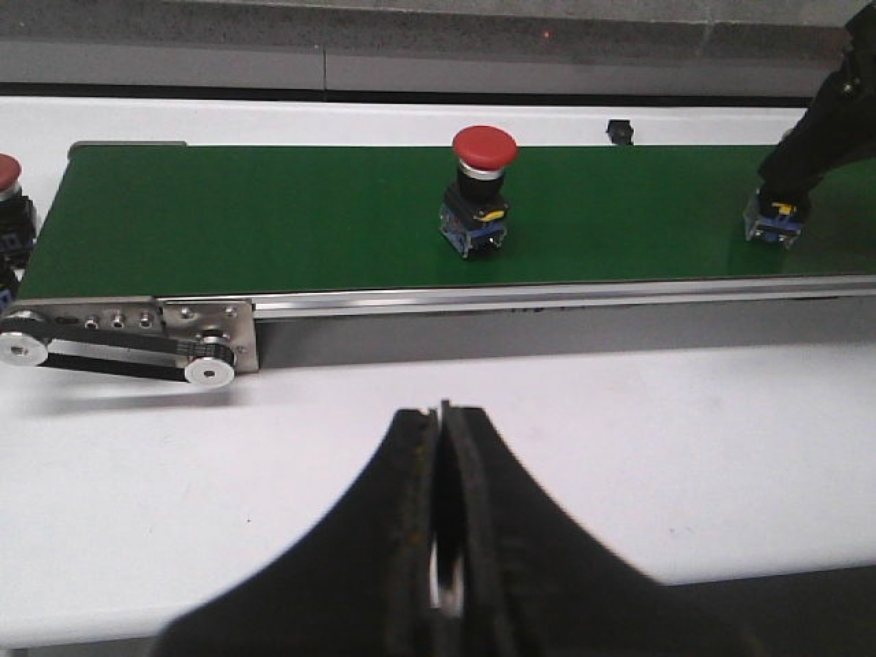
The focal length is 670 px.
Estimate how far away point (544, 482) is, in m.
0.401
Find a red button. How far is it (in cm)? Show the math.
Location: (485, 147)
Endpoints: (453, 148), (516, 148)
Size in pixels = 516 − 453 = 63 px
Real size ≈ 3.6 cm
Depth = focal length × real size ÷ size in pixels = 670 × 3.6 ÷ 63 = 38.3 cm
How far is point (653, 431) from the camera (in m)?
0.432
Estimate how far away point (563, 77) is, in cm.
68.7
